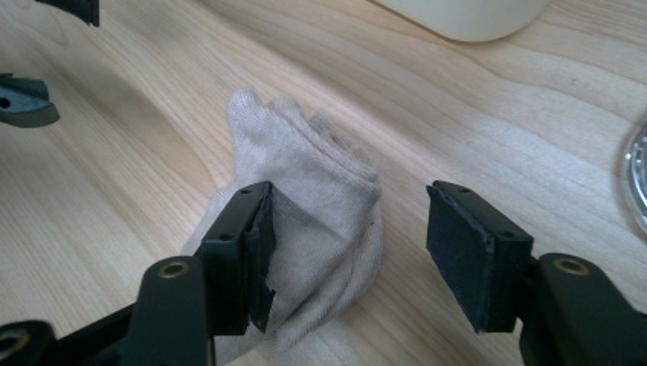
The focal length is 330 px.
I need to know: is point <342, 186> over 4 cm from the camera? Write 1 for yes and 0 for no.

1

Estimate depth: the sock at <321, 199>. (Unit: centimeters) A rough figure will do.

9 cm

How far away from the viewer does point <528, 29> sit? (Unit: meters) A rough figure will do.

0.13 m

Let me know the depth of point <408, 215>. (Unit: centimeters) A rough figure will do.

12 cm

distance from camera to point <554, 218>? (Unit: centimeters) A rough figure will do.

11 cm

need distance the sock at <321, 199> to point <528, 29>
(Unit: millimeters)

107 mm

